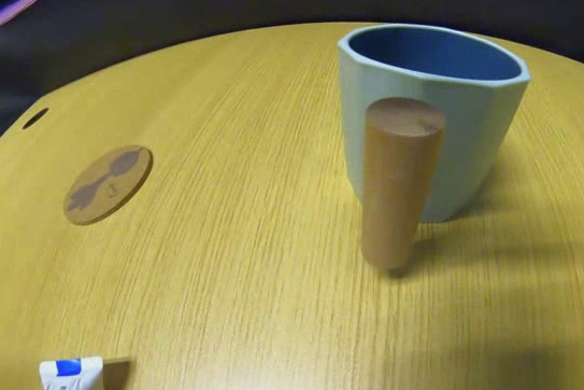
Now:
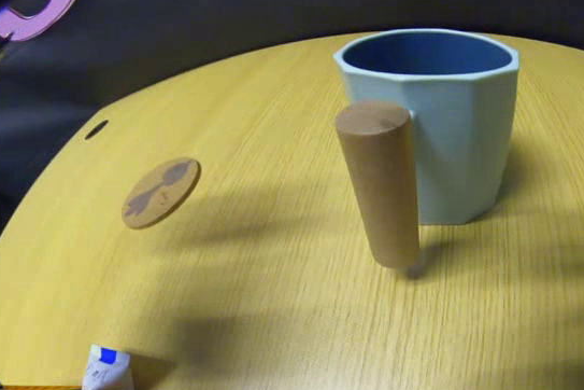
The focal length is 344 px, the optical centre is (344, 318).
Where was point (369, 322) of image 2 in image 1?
[355, 323]
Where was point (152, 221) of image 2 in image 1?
[99, 216]
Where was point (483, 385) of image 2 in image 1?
[473, 380]
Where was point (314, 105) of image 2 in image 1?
[277, 92]
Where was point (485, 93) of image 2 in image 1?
[500, 96]
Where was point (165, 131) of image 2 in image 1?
[112, 118]
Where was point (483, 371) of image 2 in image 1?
[472, 367]
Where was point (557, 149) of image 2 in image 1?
[526, 150]
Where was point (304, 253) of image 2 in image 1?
[278, 250]
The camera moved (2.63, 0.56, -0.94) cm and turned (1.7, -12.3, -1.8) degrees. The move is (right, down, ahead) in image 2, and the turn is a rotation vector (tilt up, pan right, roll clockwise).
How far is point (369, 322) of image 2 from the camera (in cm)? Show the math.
Match in image 1: (355, 323)
Lens distortion: small
Without the rotation = (355, 323) rotated by (-1.7, 12.3, 1.8) degrees = (430, 335)
Disparity in x = 430 − 369 = 61 px
Pixels from centre = 430 − 344 = 86 px
Depth = (focal length × move right − pixels from centre × move ahead) ÷ disparity = (344 × 2.63 − 86 × (-0.94)) ÷ 61 = (904.72 − (-80.84)) ÷ 61 = 985.56 ÷ 61 = 16.2 cm
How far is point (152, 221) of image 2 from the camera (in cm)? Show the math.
Match in image 1: (99, 216)
Lens distortion: too large to triangulate
Depth by eye ≈ 22.5 cm
